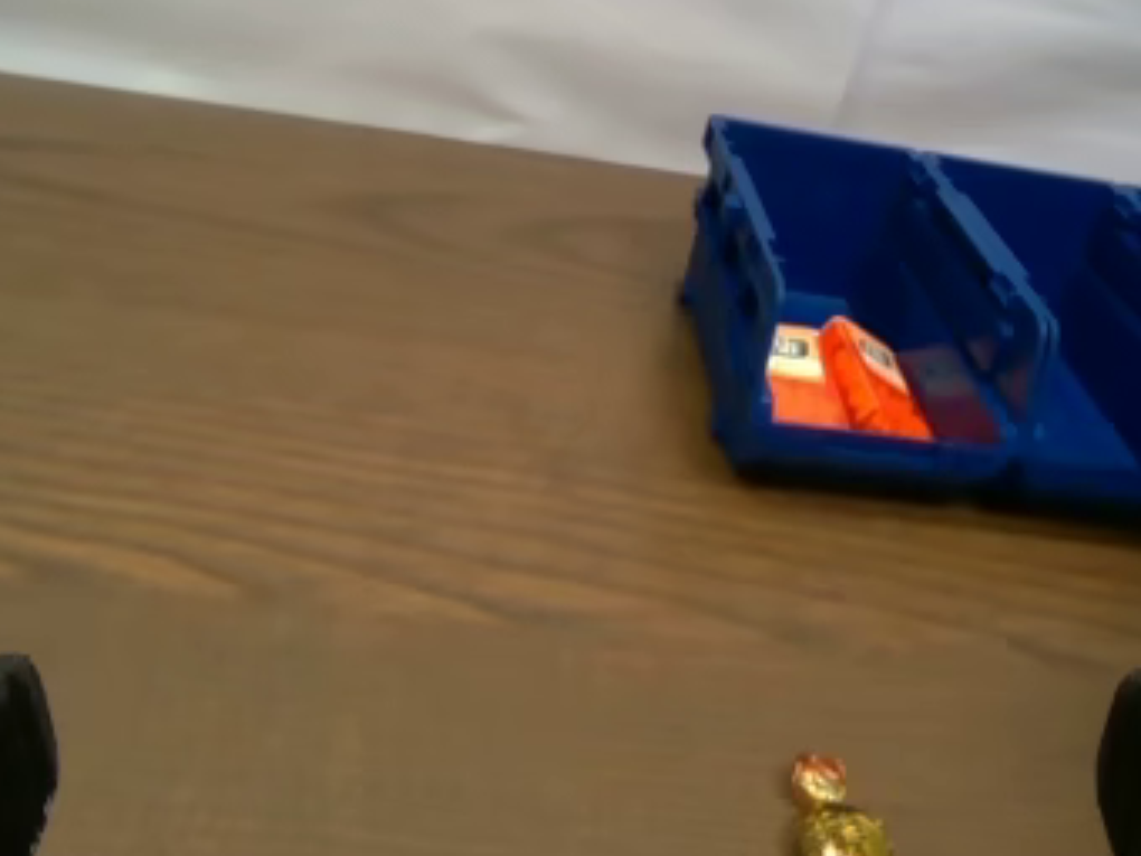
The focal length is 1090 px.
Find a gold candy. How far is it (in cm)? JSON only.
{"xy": [840, 844], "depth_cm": 26.6}
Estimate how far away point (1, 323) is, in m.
0.405
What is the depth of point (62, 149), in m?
0.525
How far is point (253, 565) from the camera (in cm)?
32.7
